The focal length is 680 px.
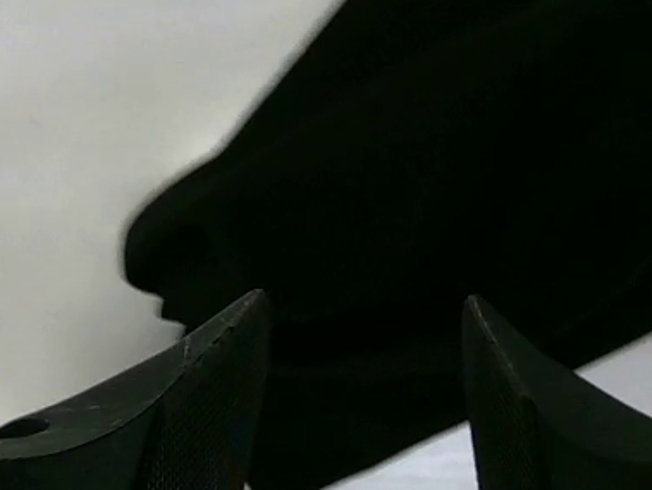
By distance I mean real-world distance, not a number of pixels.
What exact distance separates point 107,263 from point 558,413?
1.119ft

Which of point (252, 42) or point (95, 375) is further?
point (95, 375)

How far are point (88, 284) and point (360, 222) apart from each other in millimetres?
178

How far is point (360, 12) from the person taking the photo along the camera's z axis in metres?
0.305

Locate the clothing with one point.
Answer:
[461,159]

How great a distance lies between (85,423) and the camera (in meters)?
0.082

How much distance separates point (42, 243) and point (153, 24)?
0.464 feet

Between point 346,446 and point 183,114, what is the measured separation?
0.191m

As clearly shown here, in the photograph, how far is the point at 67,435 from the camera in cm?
7.7

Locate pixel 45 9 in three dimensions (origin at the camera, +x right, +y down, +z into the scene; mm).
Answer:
(-151, -128, 375)

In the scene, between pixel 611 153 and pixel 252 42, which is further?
pixel 252 42

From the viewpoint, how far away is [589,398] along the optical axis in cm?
8.7

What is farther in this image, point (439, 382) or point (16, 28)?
point (16, 28)

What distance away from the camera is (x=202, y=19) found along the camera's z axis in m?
0.345

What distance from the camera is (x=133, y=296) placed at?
38.6 cm

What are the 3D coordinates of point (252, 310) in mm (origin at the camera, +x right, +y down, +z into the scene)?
(-14, 13, 134)

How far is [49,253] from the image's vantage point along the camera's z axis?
400mm

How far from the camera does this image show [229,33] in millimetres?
341
